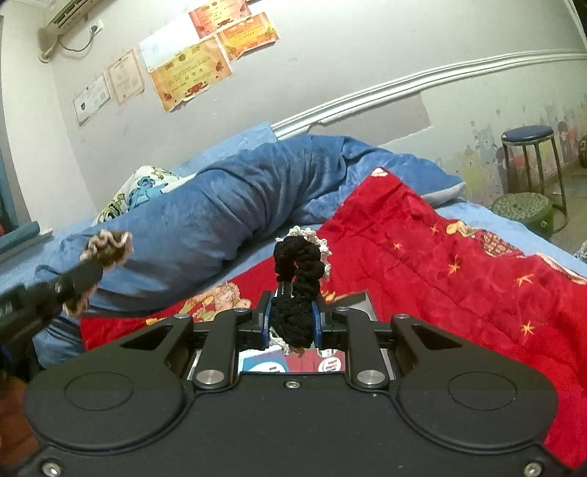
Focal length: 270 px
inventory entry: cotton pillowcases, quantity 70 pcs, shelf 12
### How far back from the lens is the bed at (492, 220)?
17.8 inches

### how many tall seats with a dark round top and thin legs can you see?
there is one.

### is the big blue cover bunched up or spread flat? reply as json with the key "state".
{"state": "bunched up"}

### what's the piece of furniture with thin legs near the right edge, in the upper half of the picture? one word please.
stool

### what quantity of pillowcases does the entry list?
the entry lists 70 pcs.

